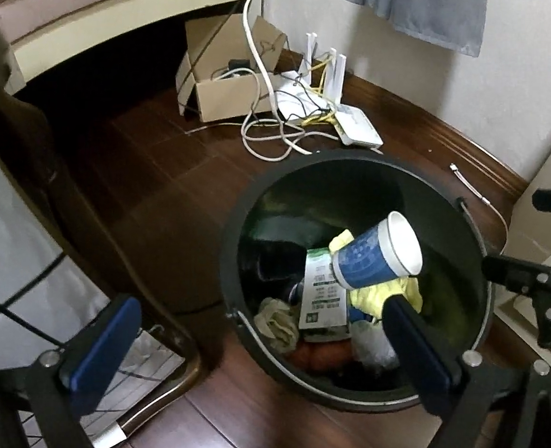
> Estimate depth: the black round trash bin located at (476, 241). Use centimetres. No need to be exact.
~23 centimeters
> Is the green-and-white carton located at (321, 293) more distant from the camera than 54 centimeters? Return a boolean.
False
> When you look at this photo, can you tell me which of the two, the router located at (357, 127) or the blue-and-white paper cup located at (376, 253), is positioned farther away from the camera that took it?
The router
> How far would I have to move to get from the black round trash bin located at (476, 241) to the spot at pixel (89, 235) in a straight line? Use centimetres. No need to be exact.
~50 centimeters
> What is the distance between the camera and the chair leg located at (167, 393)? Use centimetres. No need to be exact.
~27 centimeters
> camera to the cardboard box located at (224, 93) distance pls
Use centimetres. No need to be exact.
~63 centimeters
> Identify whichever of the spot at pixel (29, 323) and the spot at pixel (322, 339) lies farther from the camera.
The spot at pixel (322, 339)
